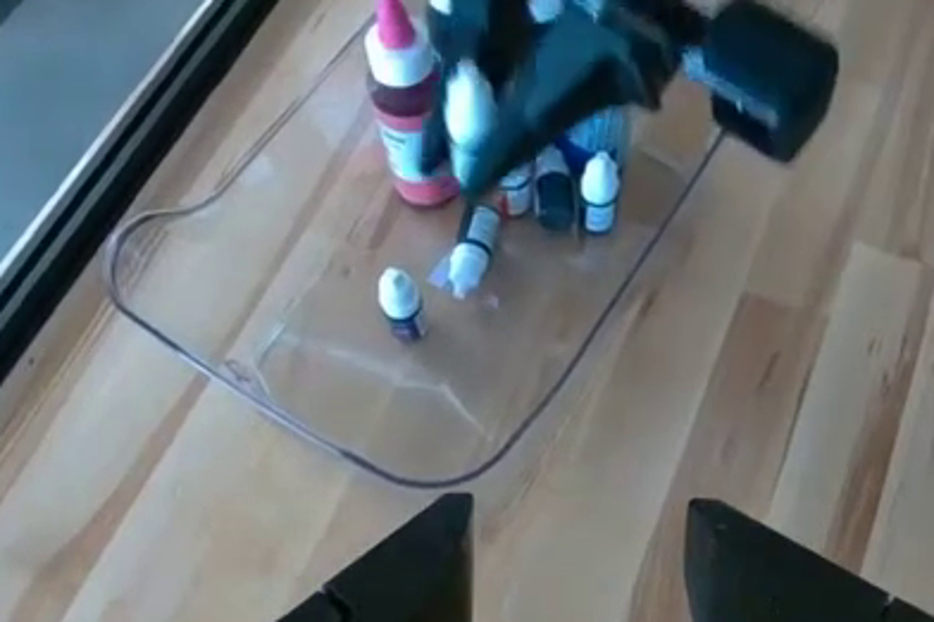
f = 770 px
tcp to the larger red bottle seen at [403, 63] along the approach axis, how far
Roughly 25.2 centimetres.
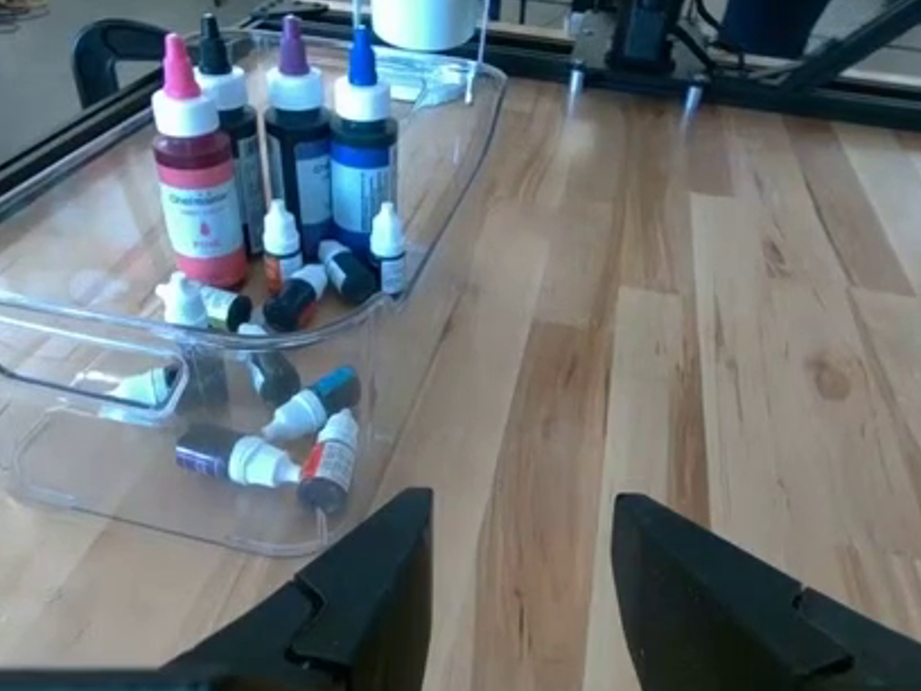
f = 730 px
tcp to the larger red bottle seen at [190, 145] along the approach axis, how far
Roughly 25.4 centimetres.
